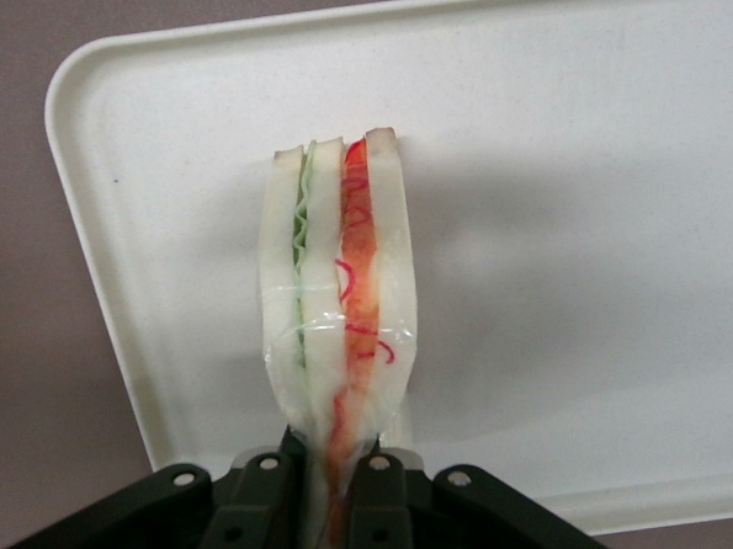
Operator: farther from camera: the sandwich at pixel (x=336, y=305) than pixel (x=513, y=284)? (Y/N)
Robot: N
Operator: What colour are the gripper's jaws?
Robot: The gripper's jaws are black.
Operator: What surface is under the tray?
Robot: The tray rests on a plain brownish-grey surface.
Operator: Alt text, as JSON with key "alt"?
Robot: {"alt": "A black gripper holding a wrapped sandwich with green and orange-red fillings over a pale tray"}
